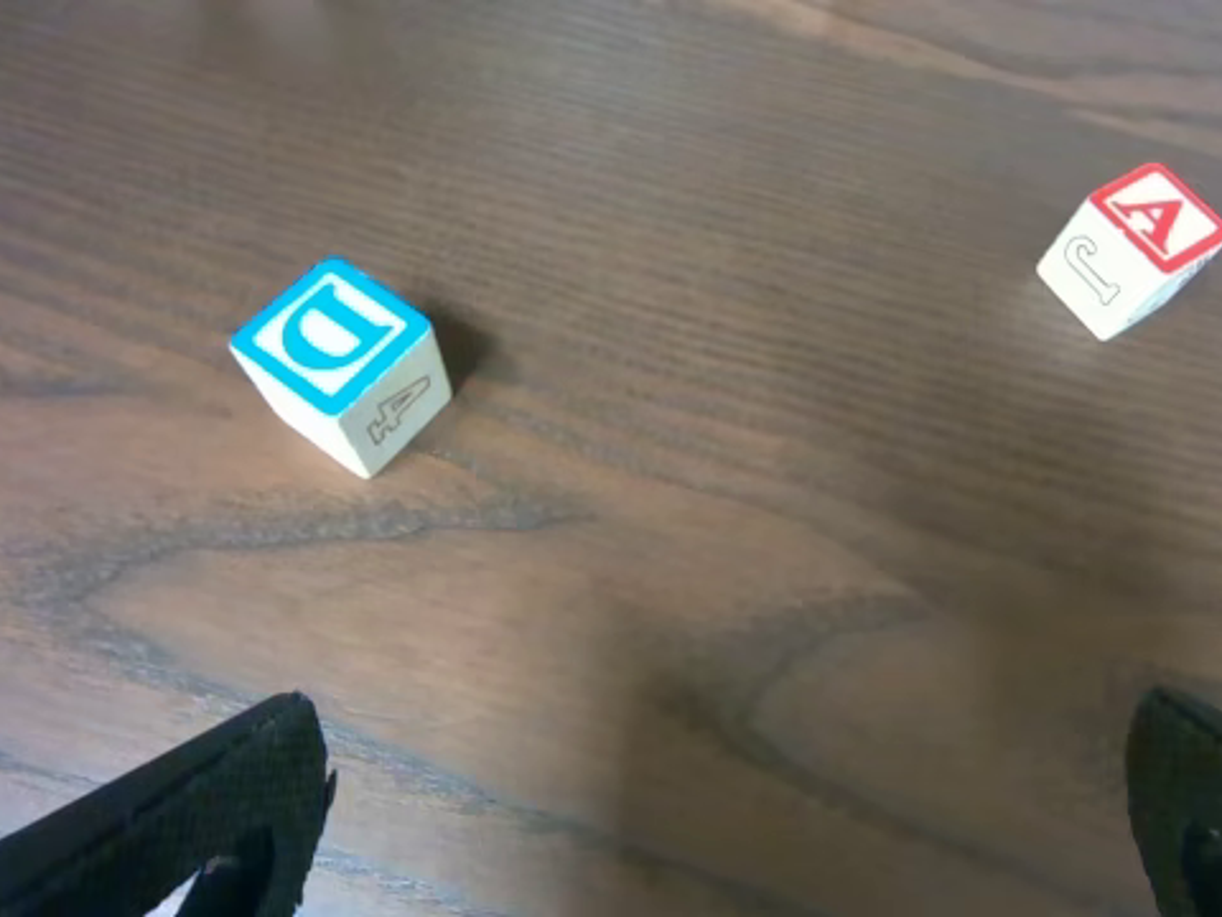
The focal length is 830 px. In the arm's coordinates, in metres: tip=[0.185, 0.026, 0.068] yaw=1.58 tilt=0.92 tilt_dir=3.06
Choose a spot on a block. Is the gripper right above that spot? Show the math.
Block: at (1141, 238)
Going straight down, the gripper lands at: (667, 812)
Gap right in the image ≈ 0.114 m
Gap up in the image ≈ 0.133 m
Image right, in the arm's axes = (cos(yaw), sin(yaw)) = (cos(1.58), sin(1.58)) = (-0.009, 1.000)
Image up, in the arm's axes = (-sin(yaw), cos(yaw)) = (-1.000, -0.009)
Move = gap right * image right + gap up * image up = 0.114 * (-0.009, 1.000) + 0.133 * (-1.000, -0.009) = (-0.134, 0.113) m
Goal = tip + move = (0.185, 0.026) + (-0.134, 0.113) = (0.051, 0.139) m
Distance to move = sqrt((-0.134)^2 + 0.113^2) = 0.175 m
Lined up (within 0.02 m)? 0.175 >= 0.02, so no
